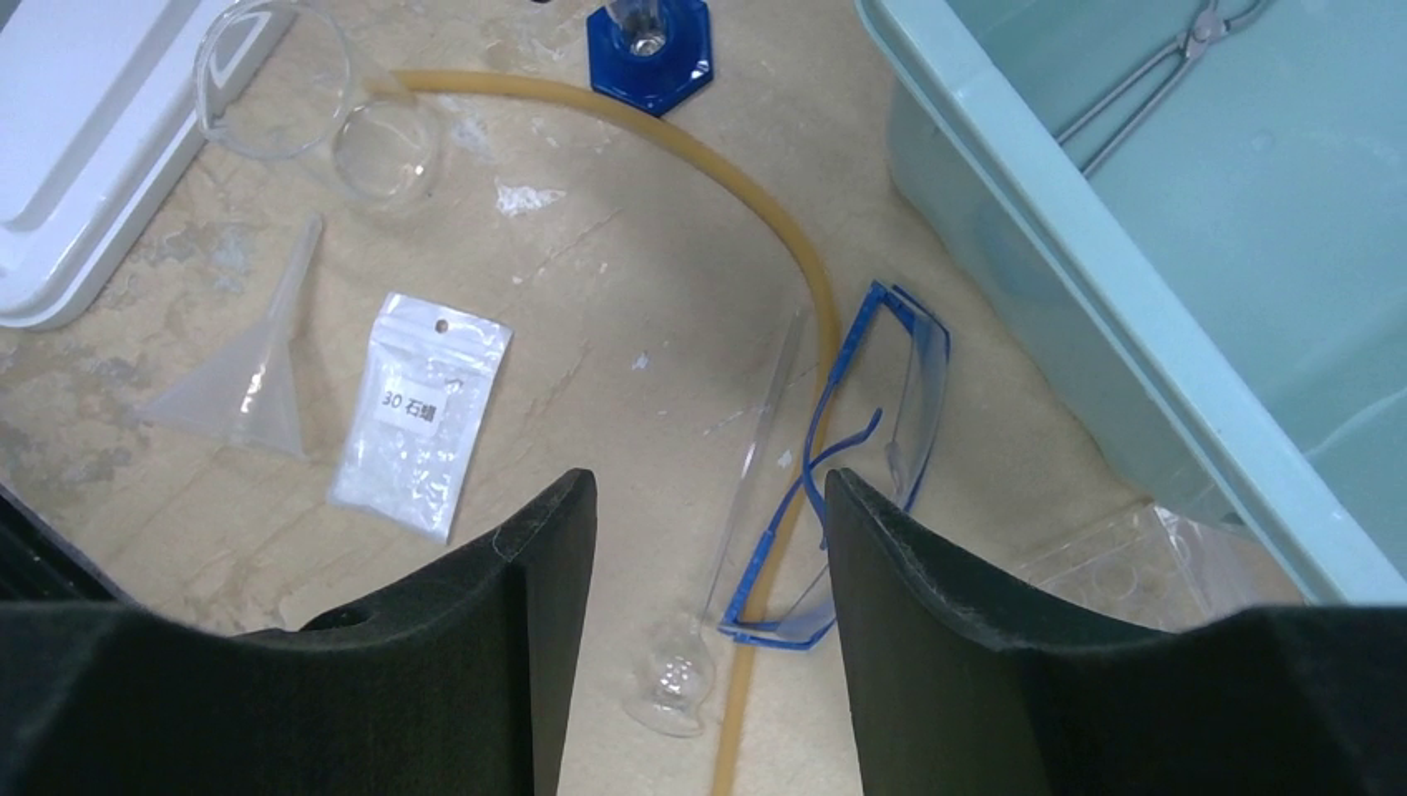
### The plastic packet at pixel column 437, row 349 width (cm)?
5.5 centimetres

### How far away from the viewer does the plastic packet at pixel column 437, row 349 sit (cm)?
30.6 centimetres

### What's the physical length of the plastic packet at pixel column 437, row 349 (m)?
0.092 metres

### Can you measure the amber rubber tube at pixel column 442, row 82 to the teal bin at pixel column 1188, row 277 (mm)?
317 millimetres

